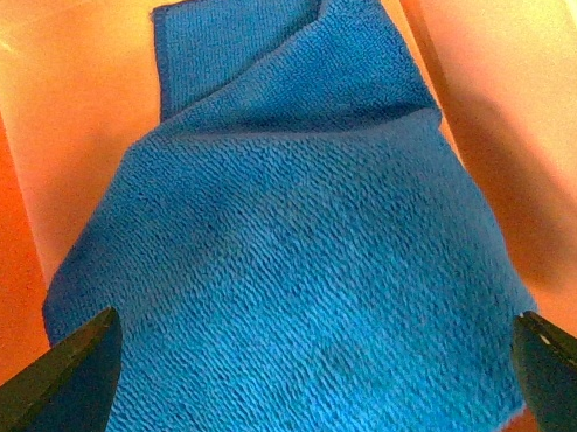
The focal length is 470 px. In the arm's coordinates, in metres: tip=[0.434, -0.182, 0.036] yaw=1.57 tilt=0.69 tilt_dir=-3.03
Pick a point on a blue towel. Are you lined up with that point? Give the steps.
Blue towel: pixel (294, 248)
Spot straight below the gripper: (308, 313)
Error right in the image ~ -0.005 m
Error up in the image ~ 0.021 m
Image right, in the arm's axes = (cos(yaw), sin(yaw)) = (cos(1.57), sin(1.57)) = (0.001, 1.000)
Image up, in the arm's axes = (-sin(yaw), cos(yaw)) = (-1.000, 0.001)
Move = error right * image right + error up * image up = -0.005 * (0.001, 1.000) + 0.021 * (-1.000, 0.001) = (-0.021, -0.005) m
Goal = tip + move = (0.434, -0.182) + (-0.021, -0.005) = (0.413, -0.187) m
Distance to move = sqrt((-0.021)**2 + (-0.005)**2) = 0.022 m
Lined up (within 0.02 m)? 0.022 >= 0.02, so no
